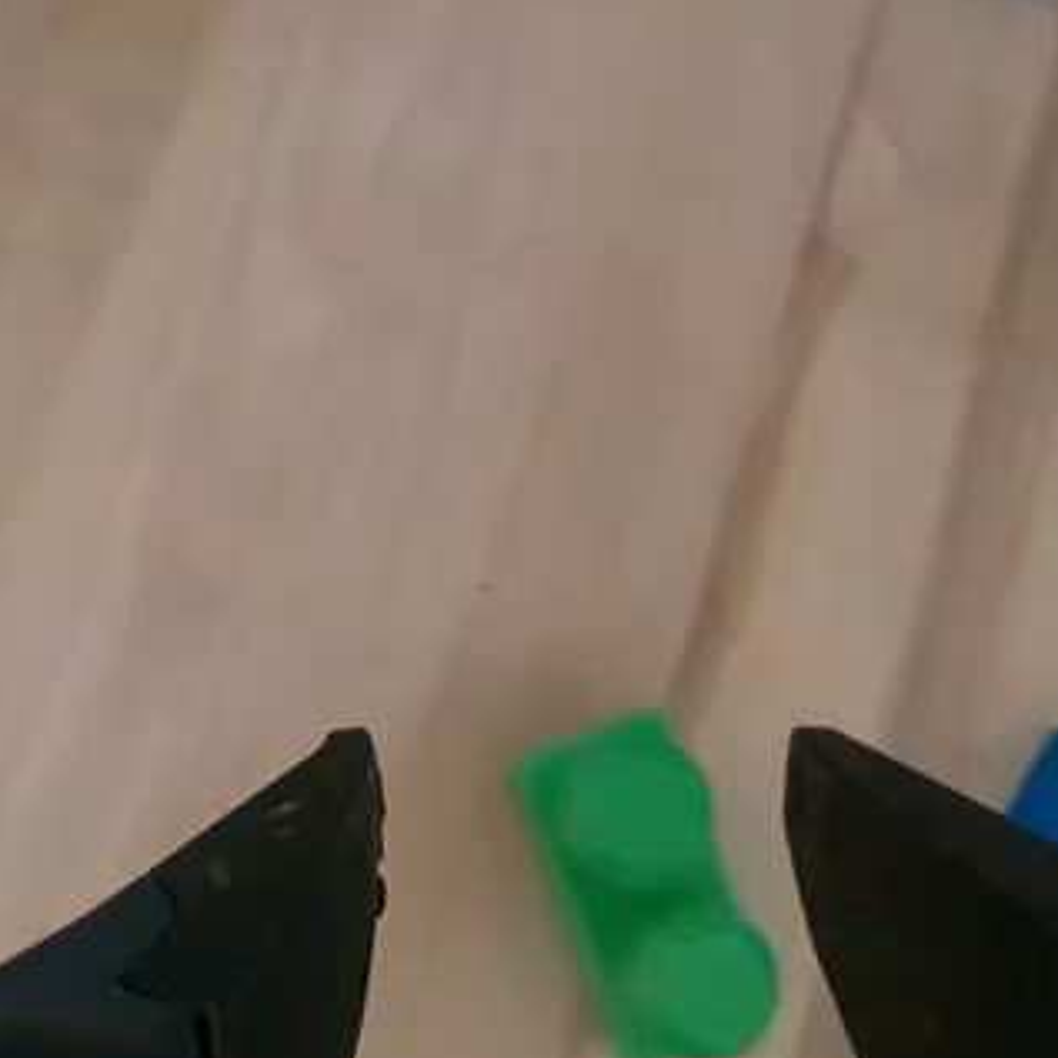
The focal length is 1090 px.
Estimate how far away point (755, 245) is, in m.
0.246
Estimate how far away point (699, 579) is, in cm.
23.4
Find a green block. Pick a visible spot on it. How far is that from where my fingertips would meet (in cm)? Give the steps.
Where the fingertips would meet: pixel (579, 789), depth ≈ 11.0 cm
Green block: pixel (615, 802), depth ≈ 18.9 cm
Ahead = object depth - fingertip depth = 18.9 - 11.0 = 7.9 cm
Right of the fingertips ≈ 1.4 cm
Down from the fingertips ≈ 1.6 cm
Distance = √(ahead² + right² + down²) = √(7.9² + 1.4² + 1.6²) = 8.2 cm
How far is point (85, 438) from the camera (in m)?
0.219
